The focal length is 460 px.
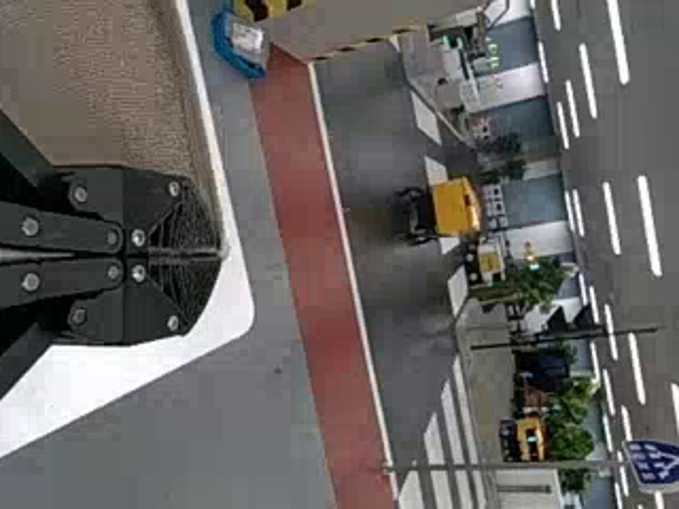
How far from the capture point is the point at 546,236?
47.171ft

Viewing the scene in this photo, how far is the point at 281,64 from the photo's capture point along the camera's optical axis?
9.202ft

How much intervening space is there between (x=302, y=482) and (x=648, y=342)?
6645 millimetres

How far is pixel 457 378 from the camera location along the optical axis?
6.020 meters

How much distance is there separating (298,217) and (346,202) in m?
0.863

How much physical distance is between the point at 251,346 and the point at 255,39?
1434 millimetres

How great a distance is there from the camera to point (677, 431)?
575.7 centimetres

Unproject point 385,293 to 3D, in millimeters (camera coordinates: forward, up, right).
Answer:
(3893, -332, 391)

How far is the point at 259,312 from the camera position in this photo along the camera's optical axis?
83.29 inches

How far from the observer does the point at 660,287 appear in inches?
218.71

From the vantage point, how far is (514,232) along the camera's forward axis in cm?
1465.5

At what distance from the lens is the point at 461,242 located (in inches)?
338.04

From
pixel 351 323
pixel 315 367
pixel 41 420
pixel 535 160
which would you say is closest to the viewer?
pixel 41 420

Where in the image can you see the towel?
[98, 73]

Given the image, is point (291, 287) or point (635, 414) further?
point (635, 414)

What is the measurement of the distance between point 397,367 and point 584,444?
7.781 metres

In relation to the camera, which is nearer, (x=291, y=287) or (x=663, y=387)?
(x=291, y=287)

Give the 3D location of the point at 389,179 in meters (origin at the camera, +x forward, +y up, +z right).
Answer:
(4.705, 0.773, 0.517)
